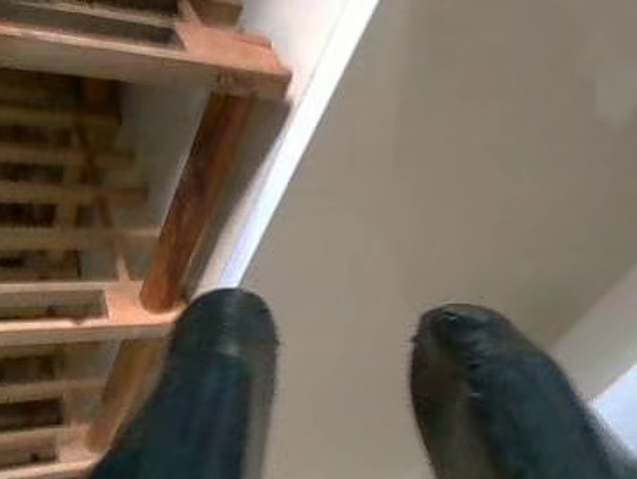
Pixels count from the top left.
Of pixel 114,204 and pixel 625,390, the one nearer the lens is pixel 114,204.
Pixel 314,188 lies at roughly 38 cm from the camera.
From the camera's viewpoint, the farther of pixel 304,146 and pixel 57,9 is pixel 304,146.
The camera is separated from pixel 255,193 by 39 cm.
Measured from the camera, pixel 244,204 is 40 cm away.
